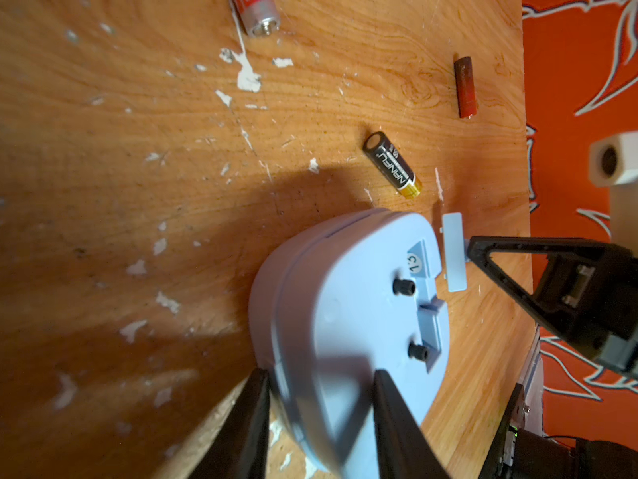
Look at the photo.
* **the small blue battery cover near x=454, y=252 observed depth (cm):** 21.4
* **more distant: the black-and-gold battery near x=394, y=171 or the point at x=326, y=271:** black-and-gold battery near x=394, y=171
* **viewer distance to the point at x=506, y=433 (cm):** 35.3
